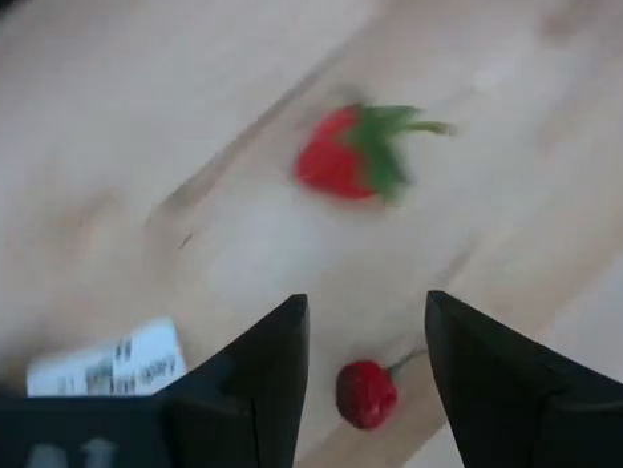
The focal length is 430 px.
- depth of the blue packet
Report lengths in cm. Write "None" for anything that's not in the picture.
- None
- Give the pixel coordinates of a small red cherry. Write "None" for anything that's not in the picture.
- (364,391)
